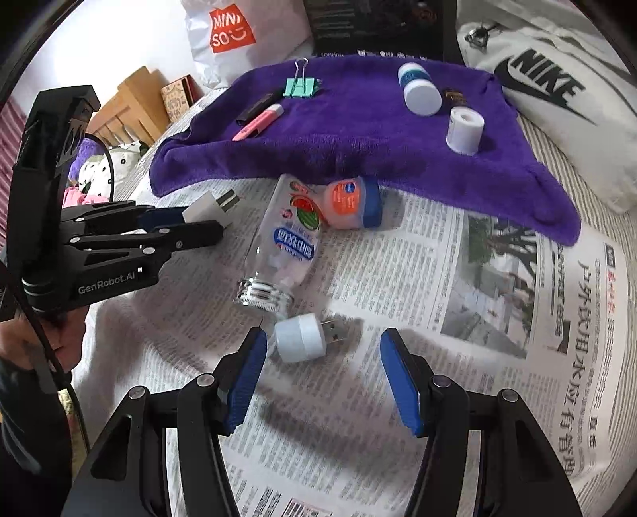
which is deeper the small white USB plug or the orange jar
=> I'd go with the orange jar.
